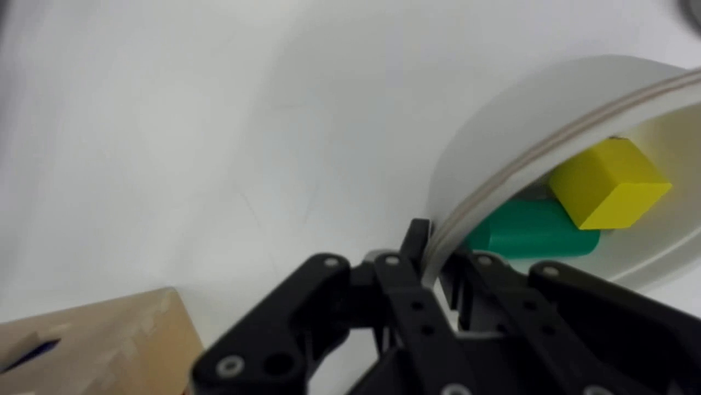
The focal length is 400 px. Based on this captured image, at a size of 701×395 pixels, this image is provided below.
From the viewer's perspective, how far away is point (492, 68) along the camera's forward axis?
0.204 meters

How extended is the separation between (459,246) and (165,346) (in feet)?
0.621

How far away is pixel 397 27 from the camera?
0.200m

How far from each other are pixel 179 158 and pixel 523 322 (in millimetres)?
202

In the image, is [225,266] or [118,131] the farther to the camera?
[225,266]

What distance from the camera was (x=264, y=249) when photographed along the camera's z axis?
0.246 metres

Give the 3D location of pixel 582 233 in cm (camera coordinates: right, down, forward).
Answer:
(10.4, 1.6, 18.4)

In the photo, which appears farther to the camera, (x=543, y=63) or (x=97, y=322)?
(x=97, y=322)

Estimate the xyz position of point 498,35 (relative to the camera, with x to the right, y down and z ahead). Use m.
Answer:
(0.071, -0.081, 0.199)

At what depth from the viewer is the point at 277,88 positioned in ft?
0.699

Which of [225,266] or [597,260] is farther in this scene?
[225,266]

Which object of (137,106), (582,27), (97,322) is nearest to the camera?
(582,27)

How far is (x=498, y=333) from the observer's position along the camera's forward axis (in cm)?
10.0

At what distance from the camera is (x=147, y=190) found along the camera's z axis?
237 mm

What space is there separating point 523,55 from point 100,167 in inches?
9.47

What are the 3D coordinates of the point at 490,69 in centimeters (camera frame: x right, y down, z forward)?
(6.9, -6.6, 20.4)

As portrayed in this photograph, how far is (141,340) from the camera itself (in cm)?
22.1

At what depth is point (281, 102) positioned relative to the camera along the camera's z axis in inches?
8.49

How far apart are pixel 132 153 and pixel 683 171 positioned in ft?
0.915

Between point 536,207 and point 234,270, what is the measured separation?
0.581 ft

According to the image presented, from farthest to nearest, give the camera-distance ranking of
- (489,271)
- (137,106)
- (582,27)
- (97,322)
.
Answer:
(97,322) → (137,106) → (582,27) → (489,271)

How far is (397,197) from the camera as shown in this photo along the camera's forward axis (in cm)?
23.0

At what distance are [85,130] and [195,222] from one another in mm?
79
